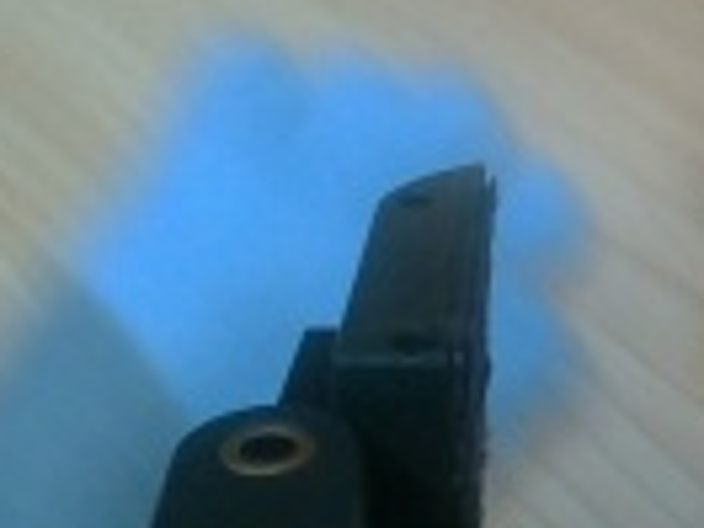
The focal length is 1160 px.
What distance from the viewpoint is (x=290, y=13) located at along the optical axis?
23.1 cm

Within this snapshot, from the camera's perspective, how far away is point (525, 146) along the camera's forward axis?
0.21 metres

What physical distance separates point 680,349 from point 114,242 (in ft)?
0.31

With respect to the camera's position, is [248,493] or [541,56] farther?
[541,56]

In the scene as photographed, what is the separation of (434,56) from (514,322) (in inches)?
2.37

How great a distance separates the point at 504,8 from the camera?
22.7cm

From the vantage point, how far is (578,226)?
0.20m

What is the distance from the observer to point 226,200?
0.647 feet

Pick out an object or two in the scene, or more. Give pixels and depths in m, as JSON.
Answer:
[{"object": "blue glove", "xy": [173, 354], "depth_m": 0.179}]

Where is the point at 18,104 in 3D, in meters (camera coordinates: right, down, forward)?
(-0.061, -0.030, 0.223)

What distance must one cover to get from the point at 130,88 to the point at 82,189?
24 mm

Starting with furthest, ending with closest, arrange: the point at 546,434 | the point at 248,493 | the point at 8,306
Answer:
the point at 8,306 > the point at 546,434 > the point at 248,493

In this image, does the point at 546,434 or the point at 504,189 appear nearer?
the point at 546,434

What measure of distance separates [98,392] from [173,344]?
0.042ft

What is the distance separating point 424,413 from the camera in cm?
7.4

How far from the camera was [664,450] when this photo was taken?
0.17 metres

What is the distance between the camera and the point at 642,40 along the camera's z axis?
0.723 ft

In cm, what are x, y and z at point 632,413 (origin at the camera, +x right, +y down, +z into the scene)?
(4.4, 2.3, 17.9)
